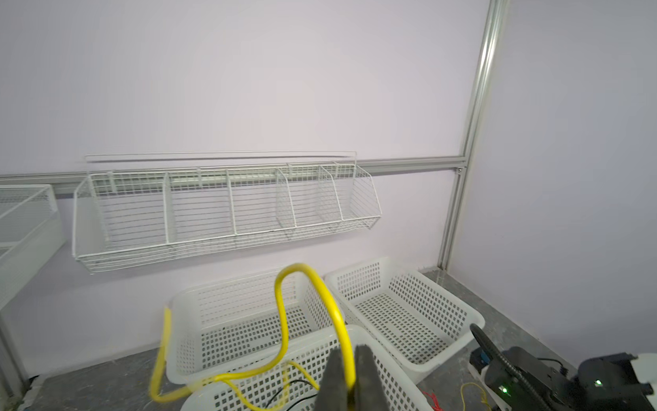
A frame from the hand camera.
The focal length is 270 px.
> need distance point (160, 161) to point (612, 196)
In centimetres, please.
99.9
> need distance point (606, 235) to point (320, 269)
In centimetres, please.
73.3
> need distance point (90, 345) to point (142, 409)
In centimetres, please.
22.0
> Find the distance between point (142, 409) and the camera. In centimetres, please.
51.8
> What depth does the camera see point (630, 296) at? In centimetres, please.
55.6
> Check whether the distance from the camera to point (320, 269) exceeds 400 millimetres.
yes
